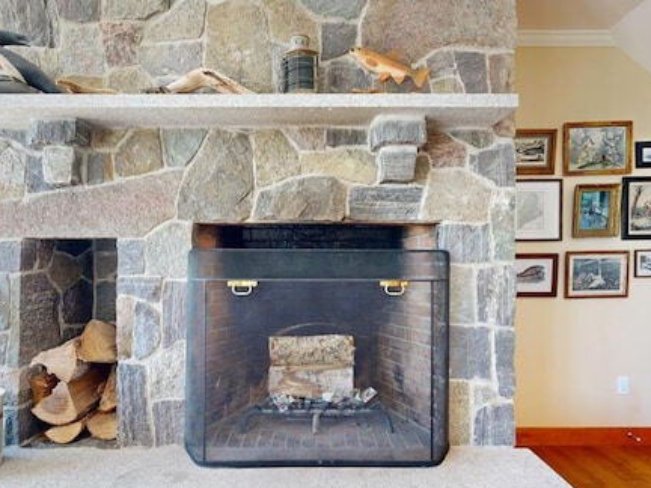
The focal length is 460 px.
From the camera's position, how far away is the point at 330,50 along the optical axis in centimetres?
172

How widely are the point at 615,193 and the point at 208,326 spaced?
99.3 inches

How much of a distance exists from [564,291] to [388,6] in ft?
6.63

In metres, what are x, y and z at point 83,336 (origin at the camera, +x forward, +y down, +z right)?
(1.82, 0.36, -0.95)

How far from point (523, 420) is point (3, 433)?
2.66m

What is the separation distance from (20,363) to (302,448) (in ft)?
3.60

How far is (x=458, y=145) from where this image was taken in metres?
1.74

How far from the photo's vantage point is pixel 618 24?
2692 mm

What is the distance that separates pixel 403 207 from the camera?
172 cm

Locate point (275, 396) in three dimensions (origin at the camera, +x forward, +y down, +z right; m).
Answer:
(1.82, 0.60, -0.20)

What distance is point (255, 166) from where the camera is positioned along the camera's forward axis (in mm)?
1699

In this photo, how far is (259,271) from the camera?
1.66 meters

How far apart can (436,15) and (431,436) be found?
1.55 metres

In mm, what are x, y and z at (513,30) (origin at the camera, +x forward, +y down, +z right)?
(1750, -811, 711)

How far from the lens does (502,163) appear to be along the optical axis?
174 centimetres

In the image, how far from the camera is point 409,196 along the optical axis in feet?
5.65

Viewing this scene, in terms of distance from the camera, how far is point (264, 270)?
5.47 ft

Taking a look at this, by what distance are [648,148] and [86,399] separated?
10.9 feet

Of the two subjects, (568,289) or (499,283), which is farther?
(568,289)

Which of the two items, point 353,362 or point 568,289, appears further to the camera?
point 568,289

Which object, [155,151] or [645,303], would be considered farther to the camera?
[645,303]
